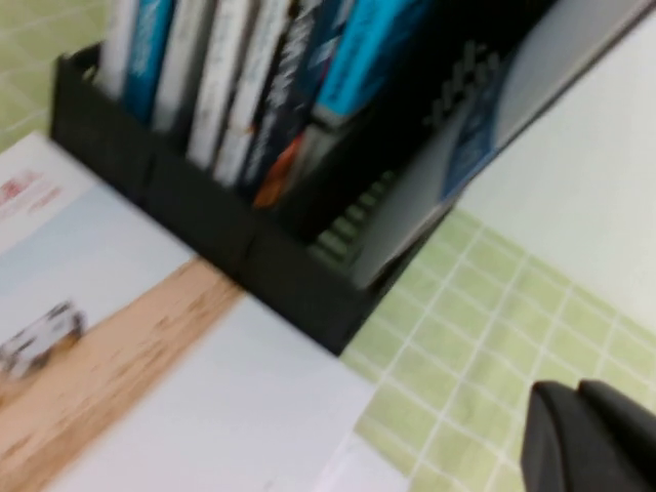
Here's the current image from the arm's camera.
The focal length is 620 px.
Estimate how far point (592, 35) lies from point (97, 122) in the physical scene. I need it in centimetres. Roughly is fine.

about 28 cm

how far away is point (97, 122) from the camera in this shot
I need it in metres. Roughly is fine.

about 0.39 m

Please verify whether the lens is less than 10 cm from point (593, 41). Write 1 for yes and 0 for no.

0

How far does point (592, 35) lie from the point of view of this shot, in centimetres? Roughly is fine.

about 27 cm

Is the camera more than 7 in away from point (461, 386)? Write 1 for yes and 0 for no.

1

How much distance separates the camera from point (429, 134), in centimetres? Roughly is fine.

about 54 cm

